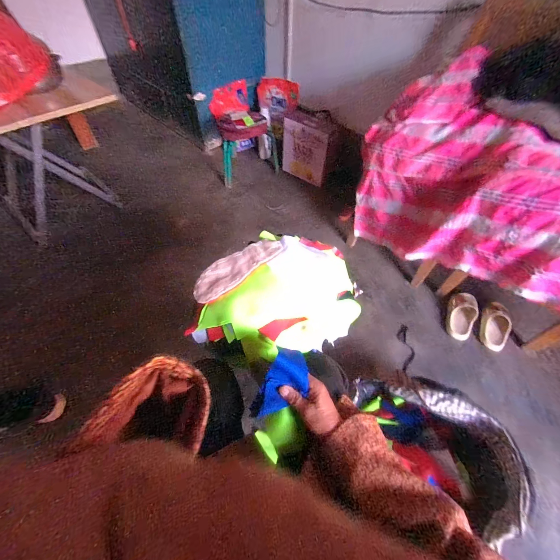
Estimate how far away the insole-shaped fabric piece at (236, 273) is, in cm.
56.5
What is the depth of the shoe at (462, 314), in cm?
109.2
